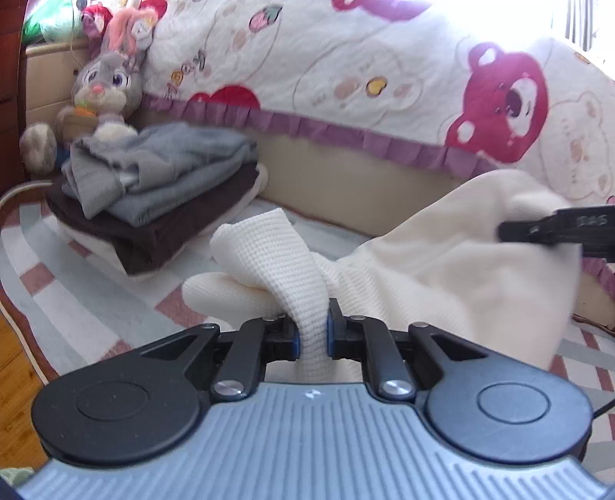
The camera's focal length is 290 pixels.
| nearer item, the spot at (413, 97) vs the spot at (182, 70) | spot at (413, 97) |
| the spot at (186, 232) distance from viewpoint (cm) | 36.9 |
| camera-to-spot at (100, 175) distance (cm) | 27.0 |
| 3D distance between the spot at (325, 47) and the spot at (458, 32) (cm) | 25.7 |
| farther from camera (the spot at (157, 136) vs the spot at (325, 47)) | spot at (325, 47) |
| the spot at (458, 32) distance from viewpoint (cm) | 37.0 |
